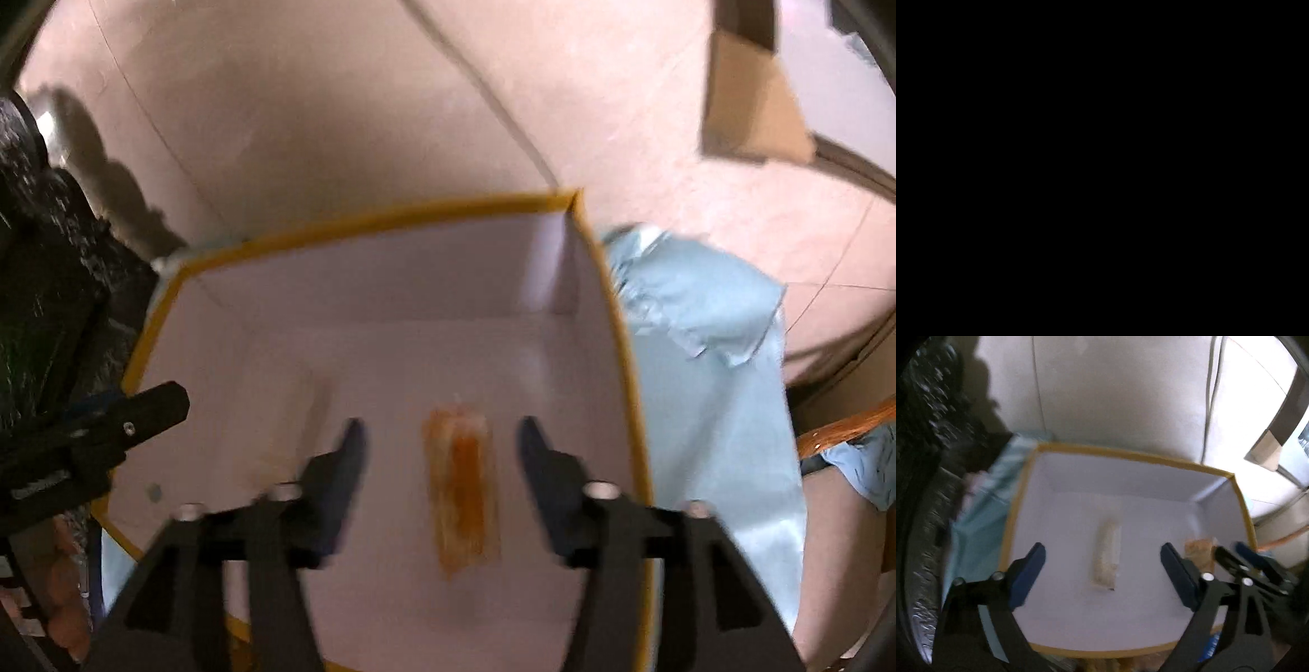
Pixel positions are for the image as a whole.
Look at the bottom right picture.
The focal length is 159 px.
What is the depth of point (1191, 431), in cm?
26.0
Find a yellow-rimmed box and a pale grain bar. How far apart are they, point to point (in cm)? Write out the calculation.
Yellow-rimmed box: pixel (1017, 501), depth: about 15.2 cm
Pale grain bar: pixel (1106, 551), depth: about 24.7 cm
Gap across the image: about 12.5 cm
Depth gap = 24.7 - 15.2 = 9.5 cm
Distance = sqrt(gap across the image^2 + depth gap^2) = sqrt(12.5^2 + 9.5^2) = 15.7 cm
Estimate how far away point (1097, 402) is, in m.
0.227
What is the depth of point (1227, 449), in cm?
28.1
